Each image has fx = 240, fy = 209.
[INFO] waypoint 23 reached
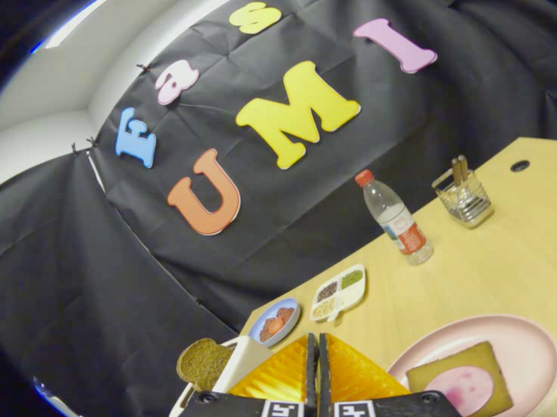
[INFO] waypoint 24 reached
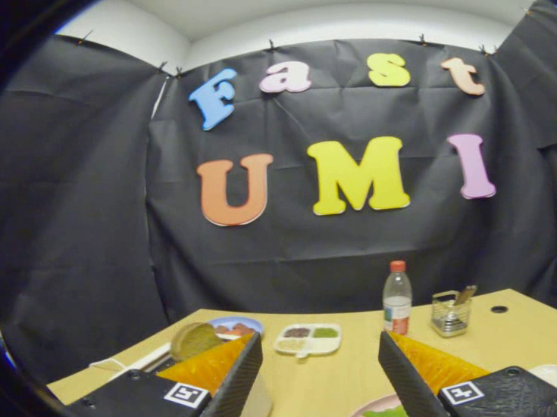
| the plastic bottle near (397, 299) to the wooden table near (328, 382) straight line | 24.7 cm. |
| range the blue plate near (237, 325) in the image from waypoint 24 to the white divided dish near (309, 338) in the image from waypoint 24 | 22.9 cm. |
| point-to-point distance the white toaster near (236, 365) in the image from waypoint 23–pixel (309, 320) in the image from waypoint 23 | 34.2 cm. |
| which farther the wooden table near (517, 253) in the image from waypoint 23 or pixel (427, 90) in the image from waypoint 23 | Pixel (427, 90) in the image from waypoint 23. |
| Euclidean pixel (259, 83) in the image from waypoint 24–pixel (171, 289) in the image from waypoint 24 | 110.8 cm. |
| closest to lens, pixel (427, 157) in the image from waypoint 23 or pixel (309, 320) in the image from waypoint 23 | Pixel (309, 320) in the image from waypoint 23. |
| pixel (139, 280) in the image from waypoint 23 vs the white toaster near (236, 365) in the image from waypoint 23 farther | Pixel (139, 280) in the image from waypoint 23. |
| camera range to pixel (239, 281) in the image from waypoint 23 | 95.3 cm. |
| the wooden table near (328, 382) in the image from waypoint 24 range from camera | 33.0 cm. |
